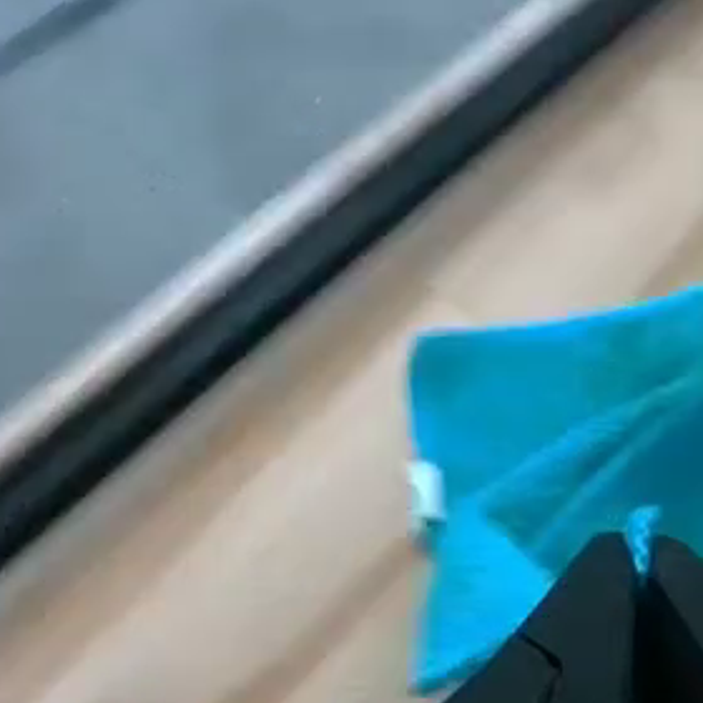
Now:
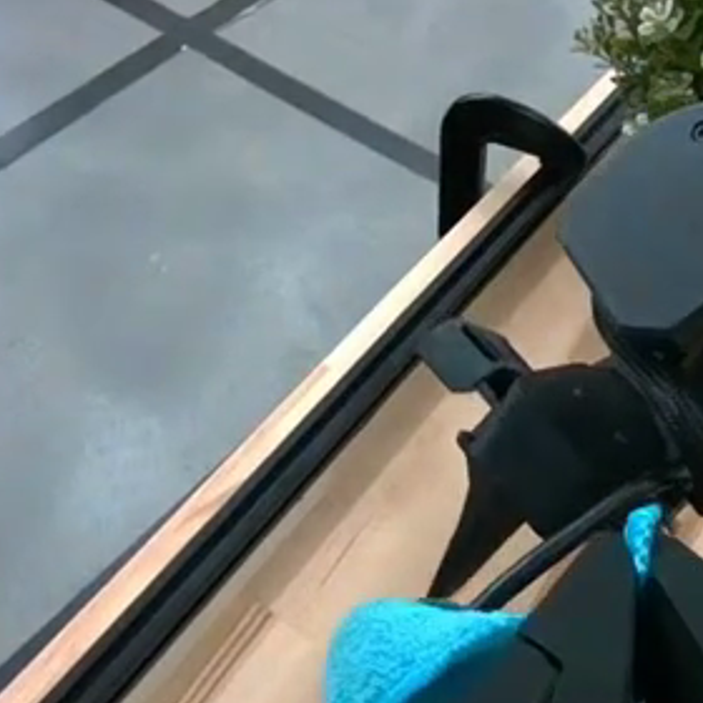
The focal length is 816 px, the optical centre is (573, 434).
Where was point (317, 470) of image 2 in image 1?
[496, 138]
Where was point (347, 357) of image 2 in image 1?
[540, 16]
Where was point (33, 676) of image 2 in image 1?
[144, 315]
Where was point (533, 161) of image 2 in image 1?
out of view
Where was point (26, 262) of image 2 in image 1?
[174, 77]
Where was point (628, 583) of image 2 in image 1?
on the gripper
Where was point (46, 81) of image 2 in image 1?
out of view
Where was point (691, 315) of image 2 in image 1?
moved
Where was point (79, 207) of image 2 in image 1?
[227, 24]
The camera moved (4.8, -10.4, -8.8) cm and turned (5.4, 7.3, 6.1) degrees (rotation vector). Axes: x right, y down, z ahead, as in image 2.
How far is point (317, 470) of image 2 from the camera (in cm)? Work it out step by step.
Same point in image 1: (496, 138)
Lens distortion: small
With the camera's turn undone = (496, 138) rotated by (-5.4, -7.3, -6.1) degrees = (366, 232)
Shift in y = 232 - 470 = -238 px
Pixels from centre = 232 - 434 = -202 px
Depth = (focal length * move down - pixels from centre * move ahead) / shift = (816 * (-10.4) - (-202) * (-8.8)) / (-238) = (-8486.4 - 1777.6) / (-238) = -10264 / (-238) = 43.1 cm
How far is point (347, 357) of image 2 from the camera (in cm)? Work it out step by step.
Same point in image 1: (540, 16)
Lens distortion: small
With the camera's turn undone = (540, 16) rotated by (-5.4, -7.3, -6.1) degrees = (399, 114)
Shift in y = 114 - 357 = -243 px
Pixels from centre = 114 - 434 = -320 px
Depth = (focal length * move down - pixels from centre * move ahead) / shift = (816 * (-10.4) - (-320) * (-8.8)) / (-243) = (-8486.4 - 2816) / (-243) = -11302.4 / (-243) = 46.5 cm
